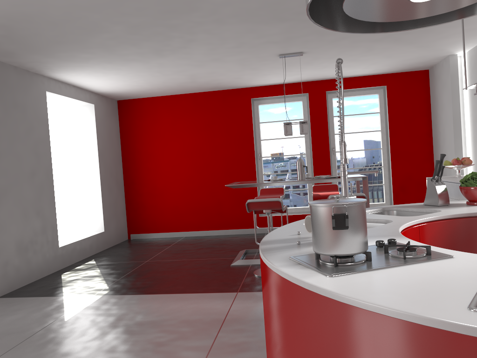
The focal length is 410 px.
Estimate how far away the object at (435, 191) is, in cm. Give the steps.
Opposite edges: (430, 177), (430, 205)
True span ≈ 18.0 cm
Span in pixels = 205 - 177 = 28 px
Distance from the camera = focal length * true span / span in pixels = 410 * 18.0 / 28 = 263.6 cm
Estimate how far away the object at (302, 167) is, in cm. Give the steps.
Opposite edges: (300, 156), (302, 179)
True span ≈ 29.6 cm
Span in pixels = sqrt((302 - 300)^2 + (179 - 156)^2) = 23 px
Distance from the camera = focal length * true span / span in pixels = 410 * 29.6 / 23 = 527.7 cm
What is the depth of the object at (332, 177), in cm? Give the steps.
Opposite edges: (323, 177), (340, 177)
True span ≈ 20.6 cm
Span in pixels = 340 - 323 = 17 px
Distance from the camera = focal length * true span / span in pixels = 410 * 20.6 / 17 = 496.8 cm
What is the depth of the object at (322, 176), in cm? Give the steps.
Opposite edges: (314, 176), (330, 175)
True span ≈ 21.4 cm
Span in pixels = sqrt((330 - 314)^2 + (176 - 175)^2) = 16 px
Distance from the camera = focal length * true span / span in pixels = 410 * 21.4 / 16 = 548.4 cm
